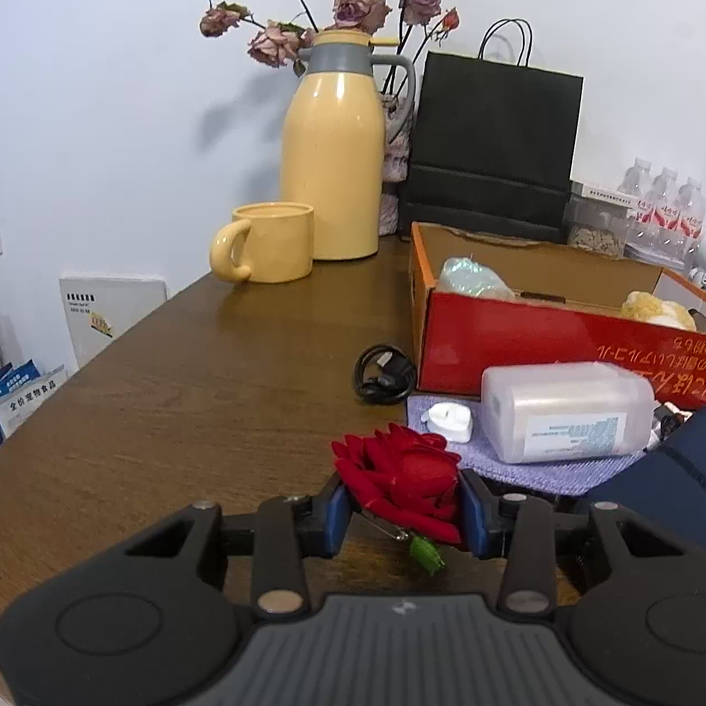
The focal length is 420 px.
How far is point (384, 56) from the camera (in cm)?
42.1
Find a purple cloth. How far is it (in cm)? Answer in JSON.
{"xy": [545, 469], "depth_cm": 20.7}
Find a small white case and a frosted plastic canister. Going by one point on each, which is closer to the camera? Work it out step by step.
Small white case: at (449, 421), depth ≈ 23.8 cm
Frosted plastic canister: at (568, 409), depth ≈ 19.3 cm
Comparison: 19.3 < 23.8
Answer: frosted plastic canister
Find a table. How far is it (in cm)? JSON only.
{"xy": [190, 401], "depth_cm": 24.7}
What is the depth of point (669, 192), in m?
0.63
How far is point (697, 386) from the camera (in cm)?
28.0
